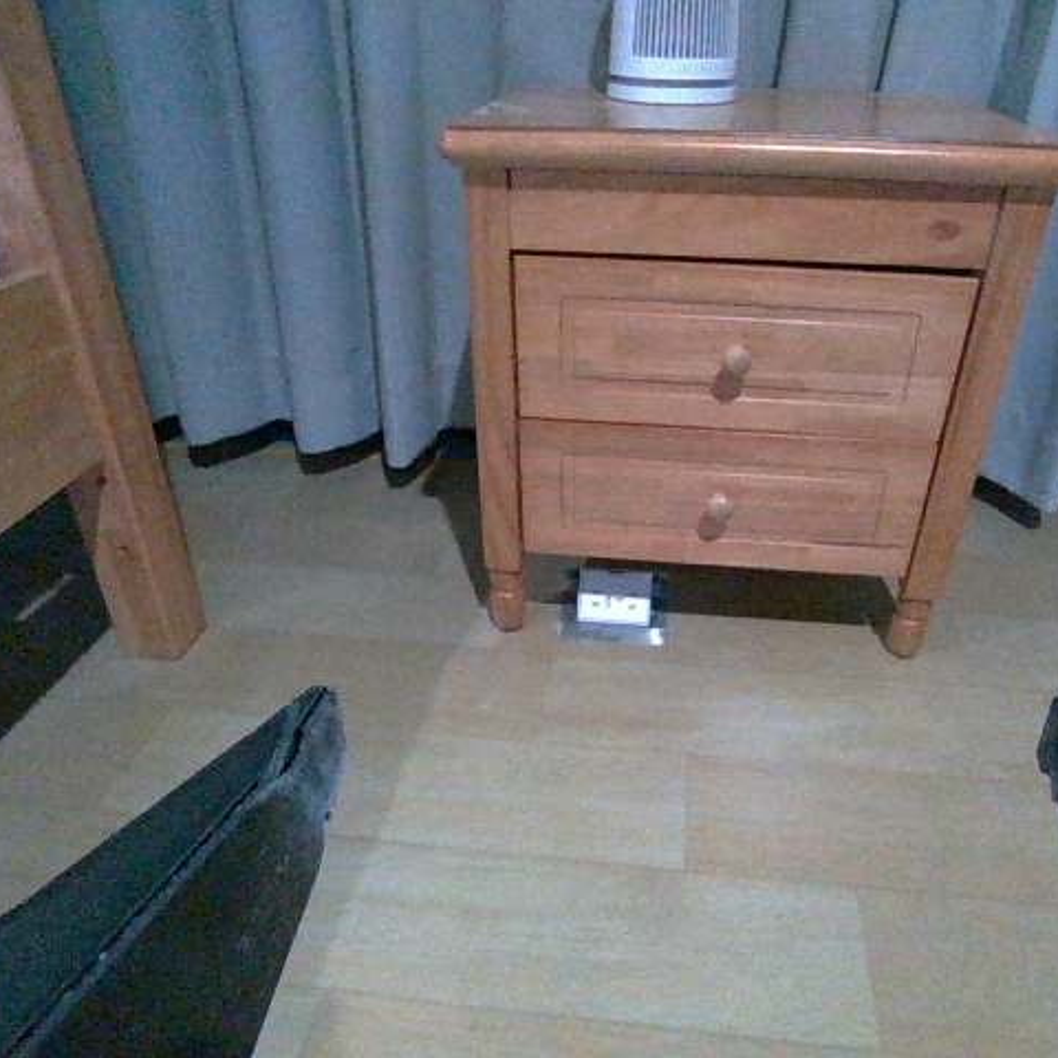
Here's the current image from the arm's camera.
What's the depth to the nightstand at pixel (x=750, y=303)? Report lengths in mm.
699 mm

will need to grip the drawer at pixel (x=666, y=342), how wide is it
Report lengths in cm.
13.6 cm

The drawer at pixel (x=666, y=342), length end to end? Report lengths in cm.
36.0 cm

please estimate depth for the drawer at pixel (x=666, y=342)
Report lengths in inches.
28.3 in

